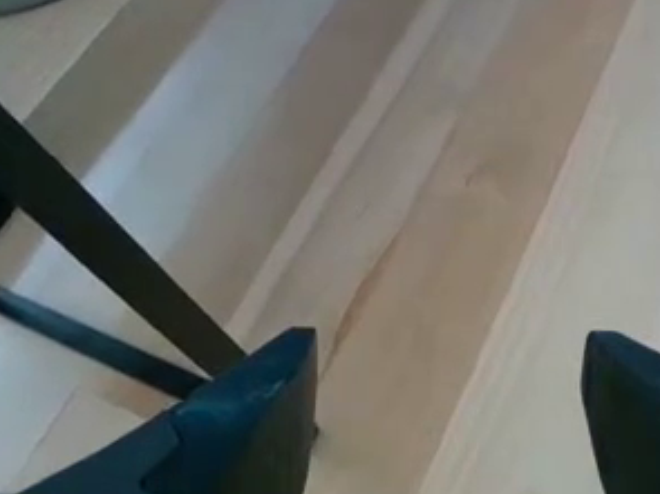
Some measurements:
Query: Give the 3D distance separating the spot at pixel [66, 320] and the spot at pixel [159, 137]. (Unit: m) Round it. Return JSON.
Result: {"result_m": 0.10}
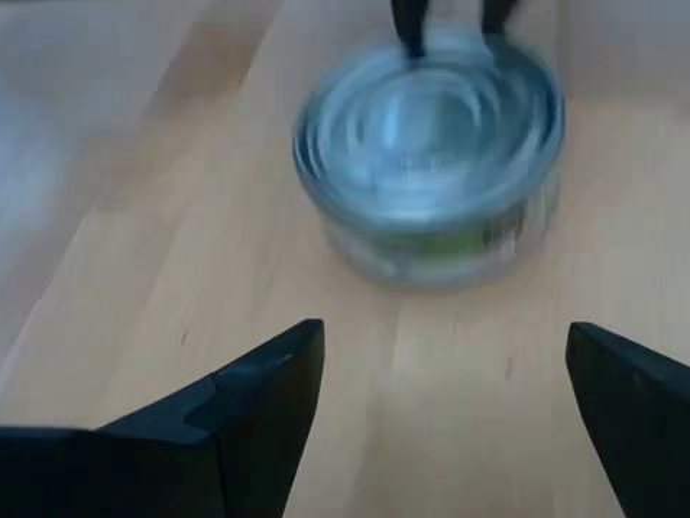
Query: Give the 3D distance separating the spot at pixel [5, 365] and the spot at pixel [493, 238]. (Unit: m) Round it. Return JSON.
Result: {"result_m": 0.17}
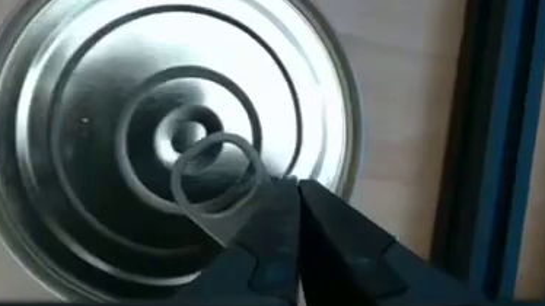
Query: Give the 3D distance separating the spot at pixel [168, 77] and the spot at pixel [225, 265]. (Unit: m) Round it. Return JSON.
Result: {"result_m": 0.09}
